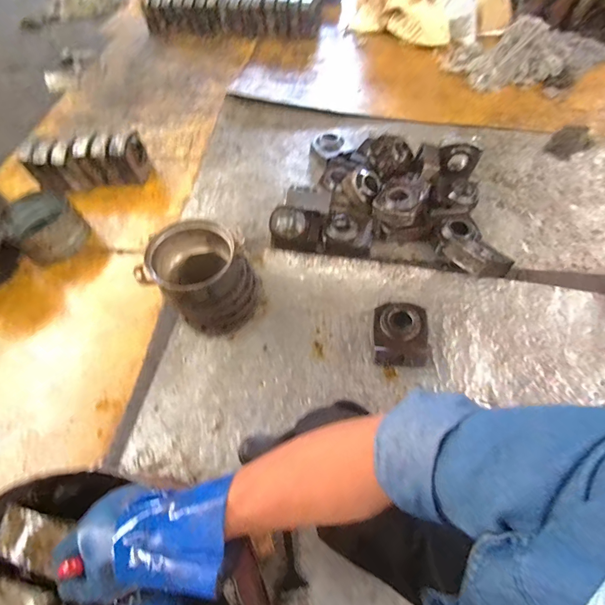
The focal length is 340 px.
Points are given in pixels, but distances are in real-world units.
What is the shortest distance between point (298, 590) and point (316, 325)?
685 millimetres

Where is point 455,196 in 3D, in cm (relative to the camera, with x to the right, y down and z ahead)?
(64.2, -44.5, 143.2)

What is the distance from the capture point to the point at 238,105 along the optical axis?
73.94 inches

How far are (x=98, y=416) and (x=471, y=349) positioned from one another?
117.7cm

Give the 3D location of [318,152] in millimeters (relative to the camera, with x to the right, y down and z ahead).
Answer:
(76, -714, 1623)

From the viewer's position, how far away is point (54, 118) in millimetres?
2166

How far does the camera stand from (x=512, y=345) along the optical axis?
1102 mm

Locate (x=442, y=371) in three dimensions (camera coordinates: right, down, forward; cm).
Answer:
(43.3, 21.4, 105.9)

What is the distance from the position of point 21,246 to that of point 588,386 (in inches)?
80.05

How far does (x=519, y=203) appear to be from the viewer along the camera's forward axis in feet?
5.025

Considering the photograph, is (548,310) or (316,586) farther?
(548,310)

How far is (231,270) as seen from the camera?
1.010 metres

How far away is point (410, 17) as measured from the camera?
2202 millimetres

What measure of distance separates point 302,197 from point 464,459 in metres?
1.198

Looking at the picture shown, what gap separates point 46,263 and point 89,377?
1.795ft

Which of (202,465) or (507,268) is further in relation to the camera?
(507,268)

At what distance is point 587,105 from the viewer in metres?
2.079

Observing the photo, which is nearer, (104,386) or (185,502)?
(185,502)

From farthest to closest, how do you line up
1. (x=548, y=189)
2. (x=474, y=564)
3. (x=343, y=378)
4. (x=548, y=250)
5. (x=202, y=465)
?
(x=548, y=189)
(x=548, y=250)
(x=343, y=378)
(x=202, y=465)
(x=474, y=564)

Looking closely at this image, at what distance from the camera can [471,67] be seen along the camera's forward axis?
2167mm

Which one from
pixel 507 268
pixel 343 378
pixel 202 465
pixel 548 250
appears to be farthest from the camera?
pixel 548 250

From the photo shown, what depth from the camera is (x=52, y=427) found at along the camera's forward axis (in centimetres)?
104.9

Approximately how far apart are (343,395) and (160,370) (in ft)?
1.905
